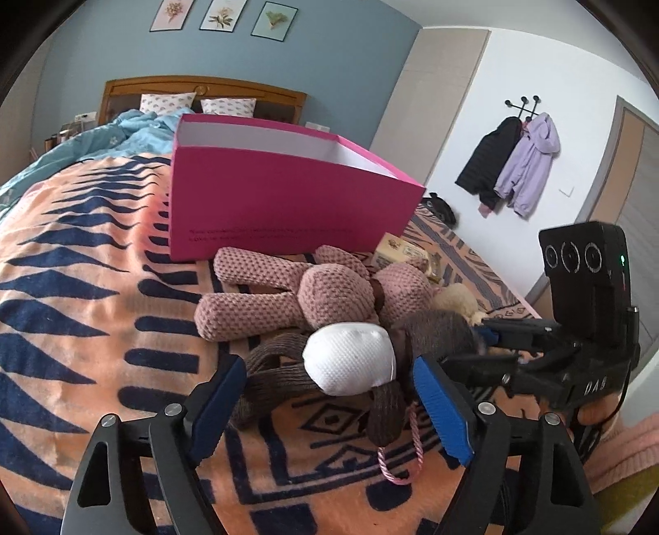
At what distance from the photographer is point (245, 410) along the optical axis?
113mm

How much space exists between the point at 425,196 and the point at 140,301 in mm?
2046

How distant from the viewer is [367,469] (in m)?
0.122

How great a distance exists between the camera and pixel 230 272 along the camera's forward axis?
18.5 cm

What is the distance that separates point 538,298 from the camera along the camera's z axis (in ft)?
3.783

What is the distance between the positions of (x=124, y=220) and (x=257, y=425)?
10.35 inches

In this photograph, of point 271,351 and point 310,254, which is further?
point 310,254

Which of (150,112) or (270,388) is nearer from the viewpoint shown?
(270,388)

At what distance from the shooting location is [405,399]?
0.127 m

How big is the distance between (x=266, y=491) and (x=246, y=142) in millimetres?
427

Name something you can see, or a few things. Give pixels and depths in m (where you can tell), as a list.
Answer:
- open pink box (288, 198): 0.209 m
- pink twisted cord (420, 452)

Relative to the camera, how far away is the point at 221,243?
0.207 m

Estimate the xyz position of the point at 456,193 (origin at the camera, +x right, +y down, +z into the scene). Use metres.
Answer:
(0.910, -0.705, 1.596)

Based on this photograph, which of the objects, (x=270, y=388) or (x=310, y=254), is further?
(x=310, y=254)

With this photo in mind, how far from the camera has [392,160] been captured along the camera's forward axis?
207.3cm

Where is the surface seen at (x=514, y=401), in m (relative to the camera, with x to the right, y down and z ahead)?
(0.200, 0.121, 0.204)

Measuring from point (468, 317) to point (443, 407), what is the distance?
183 mm

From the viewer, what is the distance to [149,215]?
22.1cm
